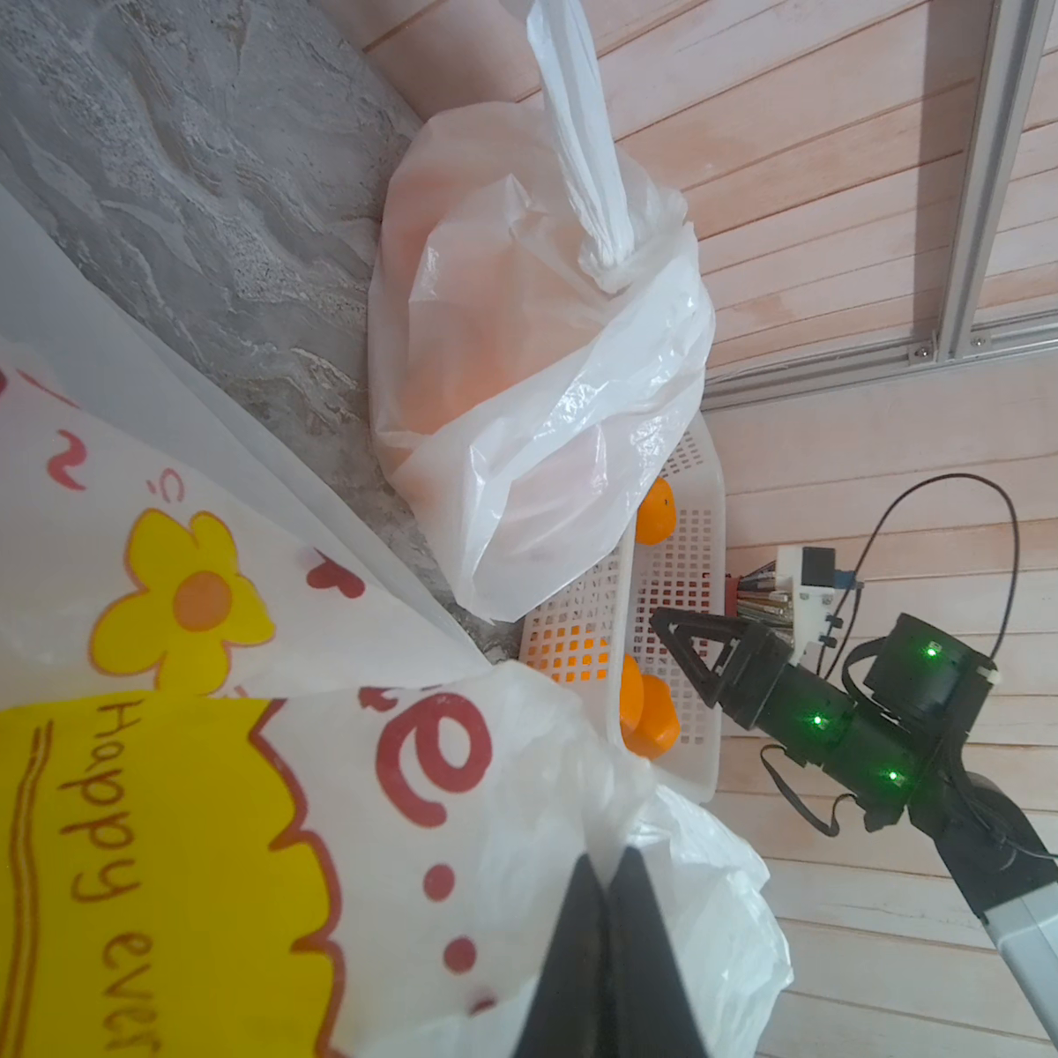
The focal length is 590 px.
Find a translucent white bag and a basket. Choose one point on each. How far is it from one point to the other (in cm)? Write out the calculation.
Translucent white bag: at (540, 314), depth ≈ 29.4 cm
Basket: at (582, 629), depth ≈ 40.5 cm
Offset across the image ≈ 16.3 cm
Depth offset = 40.5 - 29.4 = 11.1 cm
Total distance = √(offset across the image² + depth offset²) = √(16.3² + 11.1²) = 19.7 cm
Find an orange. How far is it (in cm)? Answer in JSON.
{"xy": [652, 534], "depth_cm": 61.3}
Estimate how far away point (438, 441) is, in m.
0.287
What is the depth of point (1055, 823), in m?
0.638
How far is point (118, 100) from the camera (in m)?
0.234
